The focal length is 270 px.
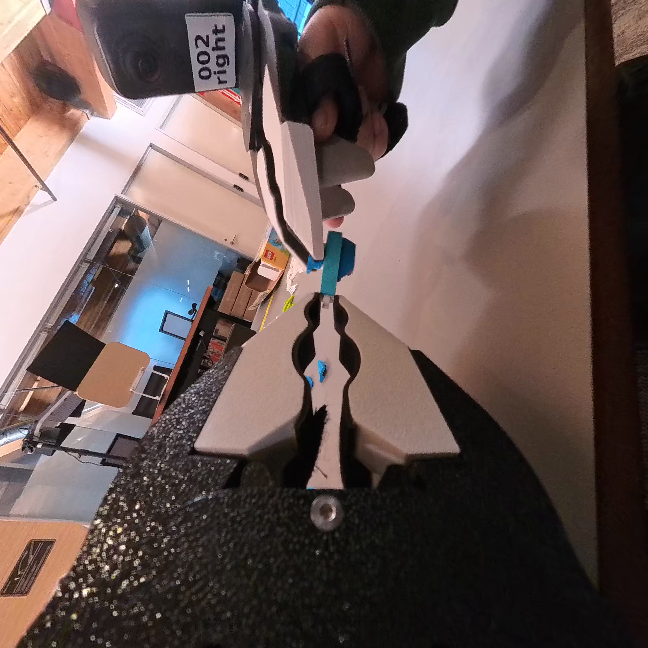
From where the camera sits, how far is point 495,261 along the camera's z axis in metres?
0.134

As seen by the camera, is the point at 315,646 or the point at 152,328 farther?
the point at 152,328

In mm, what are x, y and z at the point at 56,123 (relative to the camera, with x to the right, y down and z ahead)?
(-3264, -2447, 3322)

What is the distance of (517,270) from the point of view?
12.3 cm

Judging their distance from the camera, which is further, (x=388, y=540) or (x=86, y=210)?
(x=86, y=210)

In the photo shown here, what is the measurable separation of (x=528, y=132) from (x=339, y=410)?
20.6 centimetres

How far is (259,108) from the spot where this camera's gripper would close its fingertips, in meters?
0.125

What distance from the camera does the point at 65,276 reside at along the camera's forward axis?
3.205 metres

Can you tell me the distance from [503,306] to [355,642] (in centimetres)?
12.5

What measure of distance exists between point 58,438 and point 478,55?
6.718ft

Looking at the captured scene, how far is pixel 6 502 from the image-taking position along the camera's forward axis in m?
2.785

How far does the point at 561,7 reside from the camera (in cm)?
15.6

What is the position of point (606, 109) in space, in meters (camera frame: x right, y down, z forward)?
(0.120, -0.091, 0.116)

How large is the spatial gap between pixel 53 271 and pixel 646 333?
4514 millimetres

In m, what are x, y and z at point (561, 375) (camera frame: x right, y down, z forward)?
(0.082, 0.018, 0.094)

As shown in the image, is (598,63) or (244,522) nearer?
(244,522)

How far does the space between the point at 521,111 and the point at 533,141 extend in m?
0.031

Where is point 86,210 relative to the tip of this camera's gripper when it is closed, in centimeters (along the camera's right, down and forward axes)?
(-296.9, -140.3, 324.2)

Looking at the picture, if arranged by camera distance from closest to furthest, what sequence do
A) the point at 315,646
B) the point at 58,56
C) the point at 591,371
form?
1. the point at 315,646
2. the point at 591,371
3. the point at 58,56

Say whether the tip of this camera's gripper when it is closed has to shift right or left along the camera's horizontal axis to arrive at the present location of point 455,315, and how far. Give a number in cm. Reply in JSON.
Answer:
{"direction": "right", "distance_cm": 7.0}

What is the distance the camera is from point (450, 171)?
19.6 cm

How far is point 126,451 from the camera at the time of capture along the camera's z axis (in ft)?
7.259

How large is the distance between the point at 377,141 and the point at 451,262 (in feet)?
0.330

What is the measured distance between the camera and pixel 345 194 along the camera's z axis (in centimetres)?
18.9

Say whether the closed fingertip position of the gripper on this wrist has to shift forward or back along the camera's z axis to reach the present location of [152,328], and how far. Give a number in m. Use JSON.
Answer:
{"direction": "forward", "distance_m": 3.451}

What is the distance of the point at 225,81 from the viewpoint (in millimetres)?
189

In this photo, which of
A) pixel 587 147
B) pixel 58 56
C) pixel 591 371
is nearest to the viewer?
pixel 591 371
